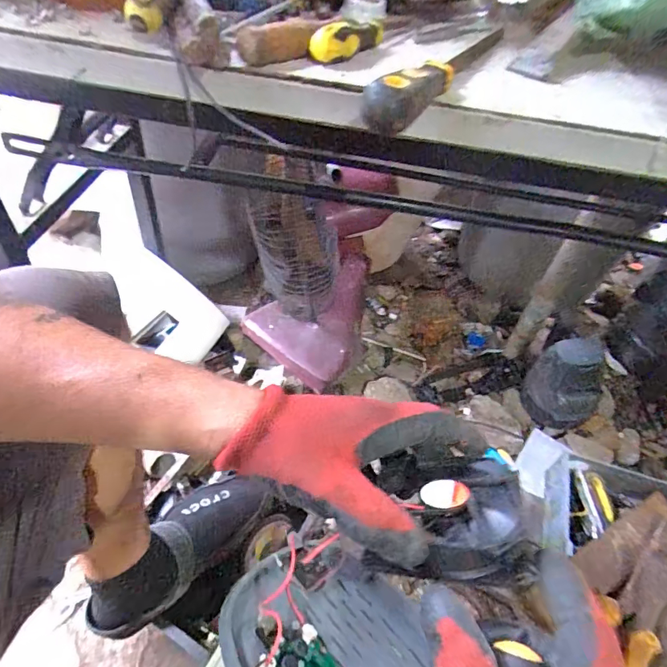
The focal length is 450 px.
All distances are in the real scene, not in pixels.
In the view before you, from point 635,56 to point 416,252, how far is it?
1.005 metres

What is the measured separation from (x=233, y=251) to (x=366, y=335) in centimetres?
39.2

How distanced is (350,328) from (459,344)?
1.161 ft

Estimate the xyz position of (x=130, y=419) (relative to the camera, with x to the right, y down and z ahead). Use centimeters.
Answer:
(-12.1, 5.1, 26.9)

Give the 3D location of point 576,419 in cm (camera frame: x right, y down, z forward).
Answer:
(54.1, 19.1, 100.5)

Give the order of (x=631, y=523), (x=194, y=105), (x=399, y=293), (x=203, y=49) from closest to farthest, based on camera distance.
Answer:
(x=203, y=49), (x=194, y=105), (x=631, y=523), (x=399, y=293)

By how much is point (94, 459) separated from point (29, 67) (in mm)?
324

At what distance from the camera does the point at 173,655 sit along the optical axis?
667 millimetres

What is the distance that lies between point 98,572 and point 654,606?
56.4 cm

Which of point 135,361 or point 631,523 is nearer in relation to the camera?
point 135,361

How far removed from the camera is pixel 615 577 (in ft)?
1.326

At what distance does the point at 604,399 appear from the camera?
1.011 m

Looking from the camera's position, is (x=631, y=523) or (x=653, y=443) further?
(x=653, y=443)

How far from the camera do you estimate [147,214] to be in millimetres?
790

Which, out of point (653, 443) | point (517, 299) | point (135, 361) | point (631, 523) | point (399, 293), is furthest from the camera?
point (399, 293)

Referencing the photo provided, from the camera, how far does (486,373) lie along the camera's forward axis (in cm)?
109.0

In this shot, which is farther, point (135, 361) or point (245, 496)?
point (245, 496)

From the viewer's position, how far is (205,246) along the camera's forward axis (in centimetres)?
108.9

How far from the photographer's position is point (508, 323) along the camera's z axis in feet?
3.785

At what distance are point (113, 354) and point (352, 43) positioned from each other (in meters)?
0.293

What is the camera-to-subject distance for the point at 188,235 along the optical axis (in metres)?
1.044

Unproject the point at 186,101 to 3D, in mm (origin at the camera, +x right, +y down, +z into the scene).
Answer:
(-113, -177, 345)

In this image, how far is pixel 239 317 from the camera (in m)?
1.005
